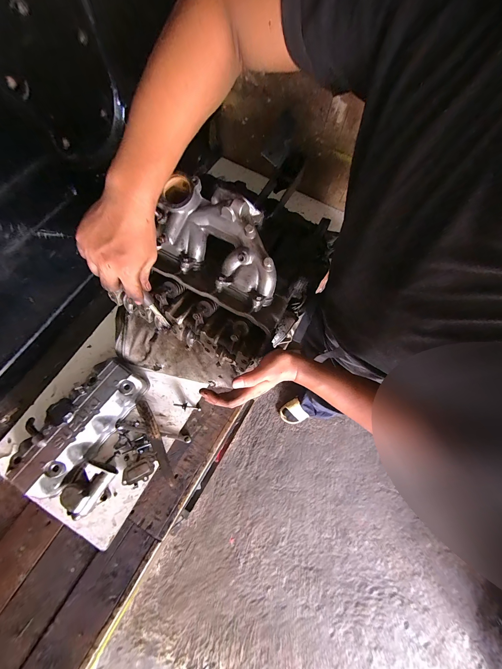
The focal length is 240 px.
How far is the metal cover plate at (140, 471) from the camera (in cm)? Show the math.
Opposite edges: (121, 483), (155, 459)
True size parallel to the image plane ≈ 9.9 cm
Size in the image = √((155 - 121)² + (483 - 459)²) = 42 px
Depth = focal length × true size / size in the image = 240 × 9.9 / 42 = 56.6 cm
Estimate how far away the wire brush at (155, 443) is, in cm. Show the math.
Opposite edges: (140, 399), (173, 487)
True size parallel to the image plane ≈ 23.0 cm
Size in the image = √((173 - 140)² + (487 - 399)²) = 94 px
Depth = focal length × true size / size in the image = 240 × 23.0 / 94 = 58.7 cm
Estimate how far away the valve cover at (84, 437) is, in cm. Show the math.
Opposite edges: (117, 358), (48, 497)
True size parallel to the image plane ≈ 37.8 cm
Size in the image = √((117 - 48)² + (497 - 358)²) = 155 px
Depth = focal length × true size / size in the image = 240 × 37.8 / 155 = 58.5 cm
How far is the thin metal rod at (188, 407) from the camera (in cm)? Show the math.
Opposite edges: (173, 405), (200, 407)
True size parallel to the image plane ≈ 7.0 cm
Size in the image = √((200 - 173)² + (407 - 405)²) = 27 px
Depth = focal length × true size / size in the image = 240 × 7.0 / 27 = 62.2 cm
